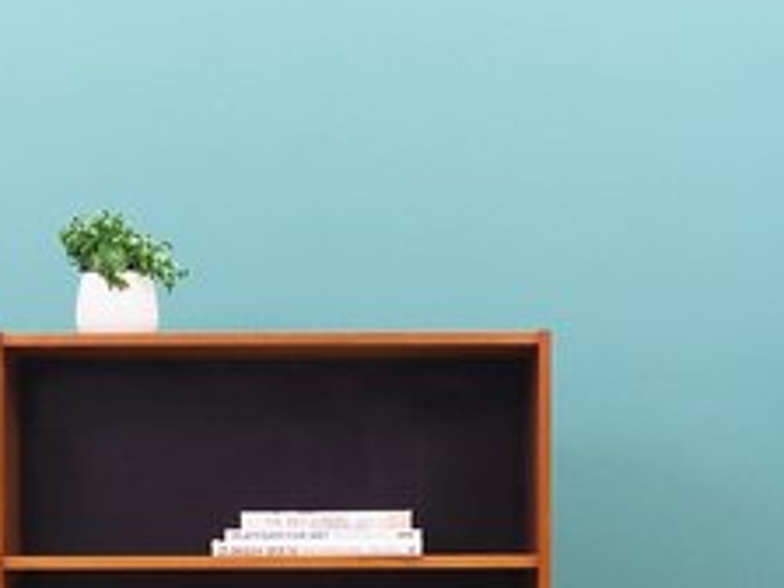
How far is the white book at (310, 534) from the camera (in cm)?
251.4
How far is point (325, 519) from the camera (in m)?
2.525
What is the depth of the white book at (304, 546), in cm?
250.6
